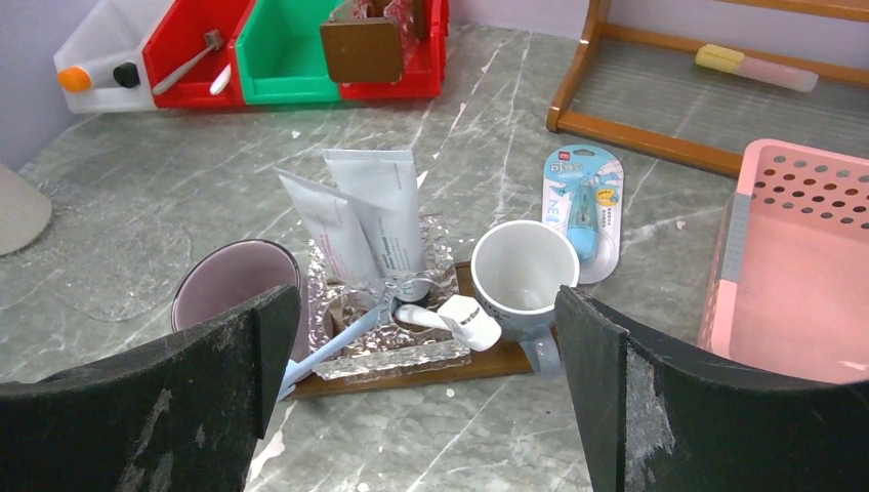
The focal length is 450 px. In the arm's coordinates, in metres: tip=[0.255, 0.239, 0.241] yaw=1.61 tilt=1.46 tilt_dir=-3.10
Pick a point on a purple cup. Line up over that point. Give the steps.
Purple cup: at (251, 265)
Where the gripper would land: (468, 434)
Error right in the picture ≈ -0.155 m
Error up in the picture ≈ 0.104 m
Picture right, in the arm's axes = (cos(yaw), sin(yaw)) = (cos(1.61), sin(1.61)) = (-0.039, 0.999)
Picture up, in the arm's axes = (-sin(yaw), cos(yaw)) = (-0.999, -0.039)
Move = error right · picture right + error up · picture up = -0.155 · (-0.039, 0.999) + 0.104 · (-0.999, -0.039) = (-0.098, -0.159) m
Target = tip + move = (0.255, 0.239) + (-0.098, -0.159) = (0.157, 0.080) m
Distance to move = √((-0.098)² + (-0.159)²) = 0.187 m
Lined up already (within 0.02 m)? 0.187 ≥ 0.02, so no
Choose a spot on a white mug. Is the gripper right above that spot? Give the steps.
White mug: at (523, 258)
Where the gripper would land: (468, 434)
Error right in the picture ≈ 0.048 m
Error up in the picture ≈ 0.102 m
Picture right, in the arm's axes = (cos(yaw), sin(yaw)) = (cos(1.61), sin(1.61)) = (-0.039, 0.999)
Picture up, in the arm's axes = (-sin(yaw), cos(yaw)) = (-0.999, -0.039)
Move = error right · picture right + error up · picture up = 0.048 · (-0.039, 0.999) + 0.102 · (-0.999, -0.039) = (-0.104, 0.044) m
Target = tip + move = (0.255, 0.239) + (-0.104, 0.044) = (0.151, 0.283) m
Distance to move = √((-0.104)² + 0.044²) = 0.113 m
Lined up (within 0.02 m)? 0.113 ≥ 0.02, so no
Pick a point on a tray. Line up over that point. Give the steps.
Tray: at (786, 315)
Where the gripper would land: (468, 434)
Error right in the picture ≈ 0.264 m
Error up in the picture ≈ 0.084 m
Picture right, in the arm's axes = (cos(yaw), sin(yaw)) = (cos(1.61), sin(1.61)) = (-0.039, 0.999)
Picture up, in the arm's axes = (-sin(yaw), cos(yaw)) = (-0.999, -0.039)
Move = error right · picture right + error up · picture up = 0.264 · (-0.039, 0.999) + 0.084 · (-0.999, -0.039) = (-0.094, 0.260) m
Target = tip + move = (0.255, 0.239) + (-0.094, 0.260) = (0.161, 0.499) m
Distance to move = √((-0.094)² + 0.260²) = 0.276 m
Lined up already (within 0.02 m)? 0.276 ≥ 0.02, so no
